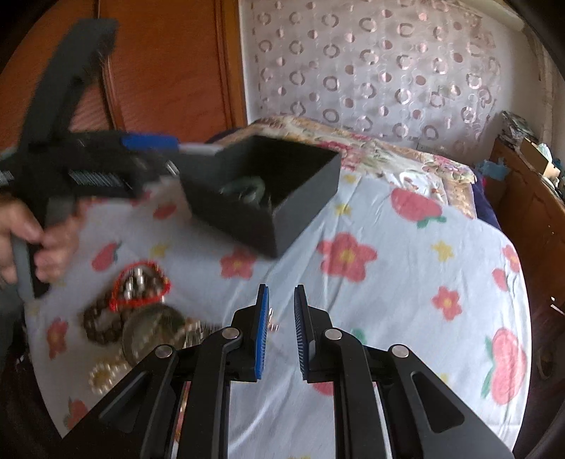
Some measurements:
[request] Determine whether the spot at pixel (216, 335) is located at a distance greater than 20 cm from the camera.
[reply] no
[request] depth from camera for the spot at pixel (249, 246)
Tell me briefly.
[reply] 20.3 cm.
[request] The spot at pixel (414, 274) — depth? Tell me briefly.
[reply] Maybe 17.2 cm.
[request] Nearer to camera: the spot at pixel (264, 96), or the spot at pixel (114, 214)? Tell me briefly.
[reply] The spot at pixel (114, 214) is closest.
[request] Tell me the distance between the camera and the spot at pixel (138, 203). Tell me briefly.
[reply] The camera is 27.7 cm from the spot at pixel (138, 203).
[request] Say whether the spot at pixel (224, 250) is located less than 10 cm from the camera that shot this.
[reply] no
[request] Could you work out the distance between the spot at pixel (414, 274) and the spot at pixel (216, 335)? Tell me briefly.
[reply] Around 17.6 cm.
